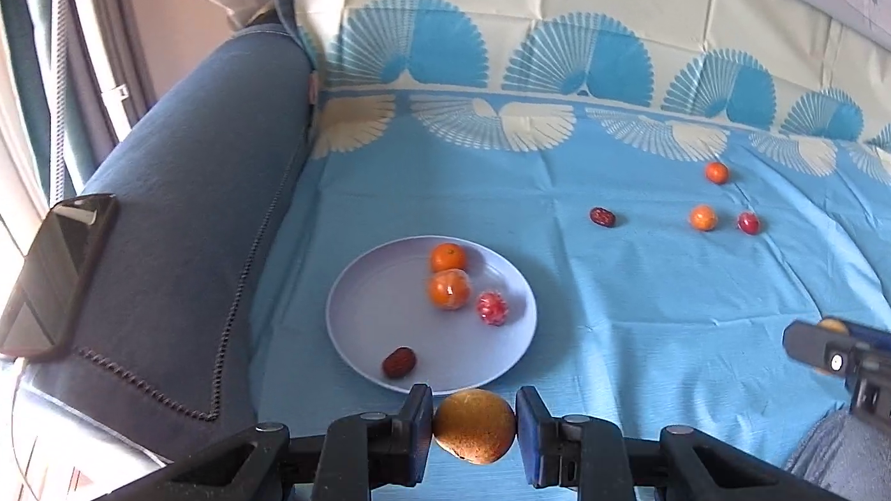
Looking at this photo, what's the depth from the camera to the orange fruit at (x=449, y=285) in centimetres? It's roughly 45.6 cm from the lens.
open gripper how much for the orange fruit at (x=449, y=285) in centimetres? It's about 4.1 cm across.
